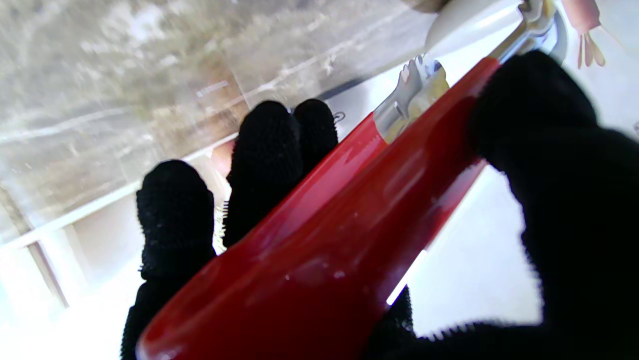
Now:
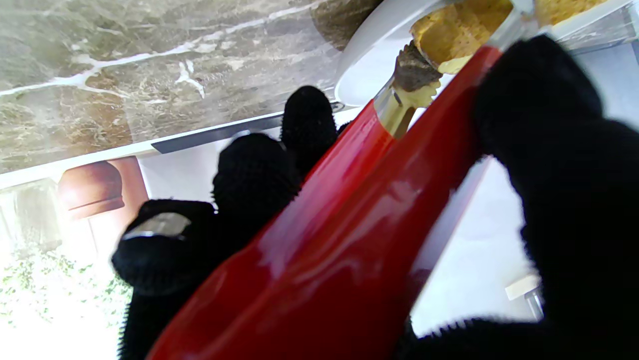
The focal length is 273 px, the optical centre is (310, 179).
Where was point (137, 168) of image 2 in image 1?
hidden
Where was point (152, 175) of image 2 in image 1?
hidden
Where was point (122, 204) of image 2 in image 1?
hidden
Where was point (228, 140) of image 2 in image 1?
hidden
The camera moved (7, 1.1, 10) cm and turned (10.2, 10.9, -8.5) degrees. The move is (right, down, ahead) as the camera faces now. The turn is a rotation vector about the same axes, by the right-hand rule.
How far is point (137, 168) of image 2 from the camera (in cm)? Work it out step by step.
In image 1: hidden, so can't triangulate
Depth ≈ 42.4 cm
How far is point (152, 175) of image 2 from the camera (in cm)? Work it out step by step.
In image 1: hidden, so can't triangulate
Depth ≈ 42.9 cm
